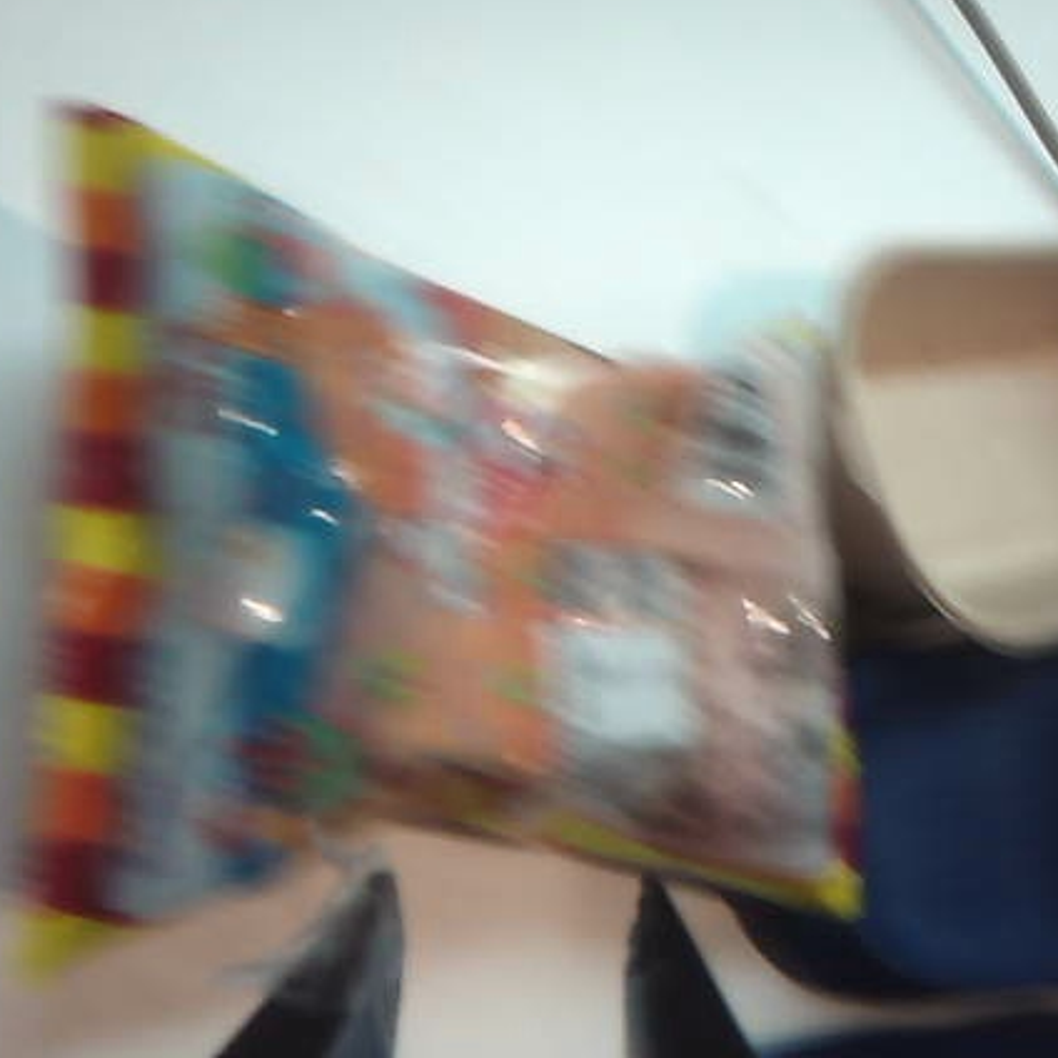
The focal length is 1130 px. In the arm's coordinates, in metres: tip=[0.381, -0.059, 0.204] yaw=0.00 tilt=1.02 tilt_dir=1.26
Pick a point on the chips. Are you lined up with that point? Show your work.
Chips: at (442, 587)
Where the gripper would land, going straight down: (202, 958)
Error right in the picture ≈ 0.017 m
Error up in the picture ≈ 0.056 m
Picture right, in the arm's axes = (cos(yaw), sin(yaw)) = (cos(0.00), sin(0.00)) = (1.000, 0.000)
Picture up, in the arm's axes = (-sin(yaw), cos(yaw)) = (0.000, 1.000)
Move = error right × picture right + error up × picture up = 0.017 × (1.000, 0.000) + 0.056 × (0.000, 1.000) = (0.017, 0.056) m
Goal = tip + move = (0.381, -0.059) + (0.017, 0.056) = (0.398, -0.003) m
Distance to move = √(0.017² + 0.056²) = 0.059 m
Lined up (within 0.02 m)? 0.059 ≥ 0.02, so no
